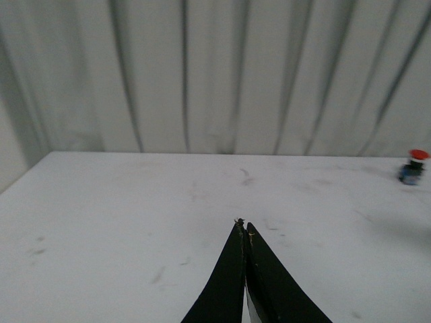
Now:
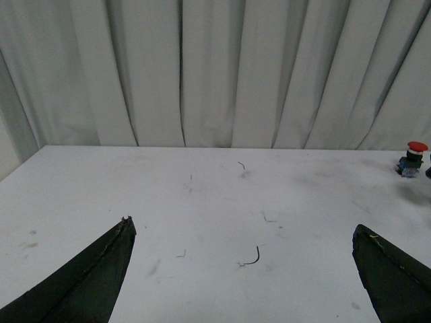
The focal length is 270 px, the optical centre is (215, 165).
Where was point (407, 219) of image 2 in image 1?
[408, 228]
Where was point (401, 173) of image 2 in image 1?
[403, 180]
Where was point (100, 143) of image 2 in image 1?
[104, 149]
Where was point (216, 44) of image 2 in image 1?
[220, 53]
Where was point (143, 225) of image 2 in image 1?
[148, 232]
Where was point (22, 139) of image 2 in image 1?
[29, 145]
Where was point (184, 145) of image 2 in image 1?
[188, 152]
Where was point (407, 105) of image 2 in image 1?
[409, 113]
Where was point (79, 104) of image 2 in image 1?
[85, 111]
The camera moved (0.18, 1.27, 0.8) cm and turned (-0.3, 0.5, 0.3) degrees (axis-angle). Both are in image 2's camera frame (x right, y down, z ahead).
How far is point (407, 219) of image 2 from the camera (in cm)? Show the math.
Match in image 1: (408, 228)
Lens distortion: small
With the camera's turn undone = (408, 228) rotated by (0.3, -0.5, -0.3) degrees = (405, 225)
Disparity in y = 225 - 219 = 6 px, too small to triangulate
Depth ~ 48.4 cm
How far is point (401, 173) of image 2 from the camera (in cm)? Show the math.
Match in image 1: (403, 180)
Lens distortion: small
With the camera's turn undone = (403, 180) rotated by (0.3, -0.5, -0.3) degrees = (400, 178)
Disparity in y = 178 - 173 = 5 px, too small to triangulate
Depth ~ 60.8 cm
